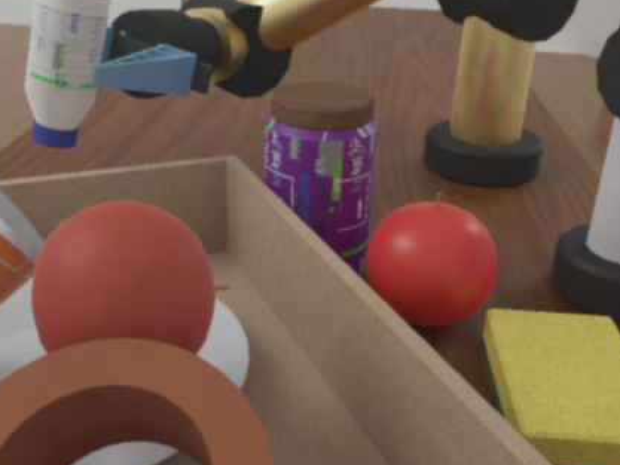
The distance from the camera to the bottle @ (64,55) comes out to 474 millimeters.
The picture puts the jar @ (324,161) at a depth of 474 millimeters.
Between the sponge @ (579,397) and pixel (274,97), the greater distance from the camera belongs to pixel (274,97).
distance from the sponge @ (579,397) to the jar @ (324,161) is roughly 204 millimeters
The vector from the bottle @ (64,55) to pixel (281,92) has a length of 140 millimeters.
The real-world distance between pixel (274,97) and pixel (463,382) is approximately 249 millimeters.
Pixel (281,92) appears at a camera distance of 492 millimeters.
